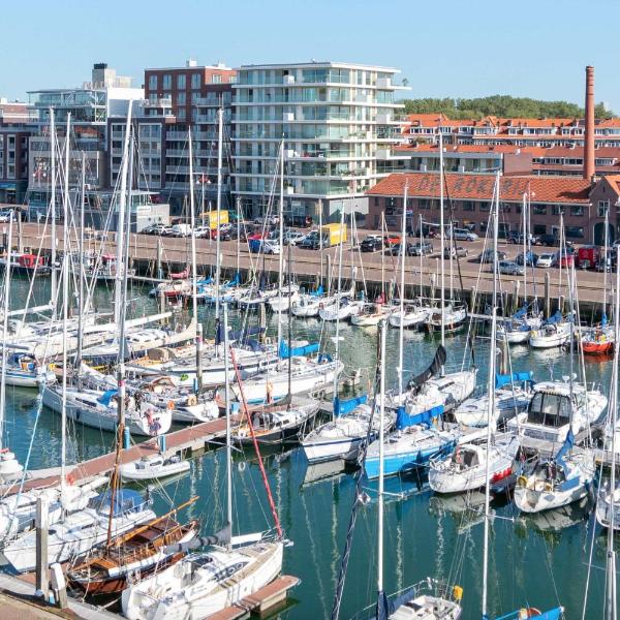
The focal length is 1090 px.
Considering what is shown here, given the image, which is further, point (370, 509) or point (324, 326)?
point (324, 326)

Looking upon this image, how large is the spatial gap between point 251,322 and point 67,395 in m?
17.5

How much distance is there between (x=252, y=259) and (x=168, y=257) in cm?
560

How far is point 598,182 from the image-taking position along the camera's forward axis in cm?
6662

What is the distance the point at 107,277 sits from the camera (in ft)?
196

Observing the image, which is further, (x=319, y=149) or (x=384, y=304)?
(x=319, y=149)

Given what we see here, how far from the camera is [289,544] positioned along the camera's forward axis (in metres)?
24.3

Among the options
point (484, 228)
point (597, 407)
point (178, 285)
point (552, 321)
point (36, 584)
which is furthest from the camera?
point (484, 228)

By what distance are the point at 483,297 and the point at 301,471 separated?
80.6 feet

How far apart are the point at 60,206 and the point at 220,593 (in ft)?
182

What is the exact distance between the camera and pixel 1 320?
43.2 m

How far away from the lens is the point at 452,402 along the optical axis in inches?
1400

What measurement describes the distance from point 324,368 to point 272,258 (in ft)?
85.1

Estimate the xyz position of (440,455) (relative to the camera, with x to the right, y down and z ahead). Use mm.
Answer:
(3665, 4070, 30656)

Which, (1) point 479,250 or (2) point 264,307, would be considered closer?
(2) point 264,307

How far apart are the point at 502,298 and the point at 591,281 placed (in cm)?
707

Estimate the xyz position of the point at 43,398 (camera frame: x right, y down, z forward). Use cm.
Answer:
(-902, 299, 3706)

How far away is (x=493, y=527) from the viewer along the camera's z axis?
2728 centimetres

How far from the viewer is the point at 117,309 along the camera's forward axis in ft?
137

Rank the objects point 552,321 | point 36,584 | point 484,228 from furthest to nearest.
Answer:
point 484,228 → point 552,321 → point 36,584

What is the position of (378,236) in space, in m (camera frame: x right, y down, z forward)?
(4.47, -4.81, 71.12)

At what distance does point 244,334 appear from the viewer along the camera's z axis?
1871 inches

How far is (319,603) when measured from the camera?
23.0 metres
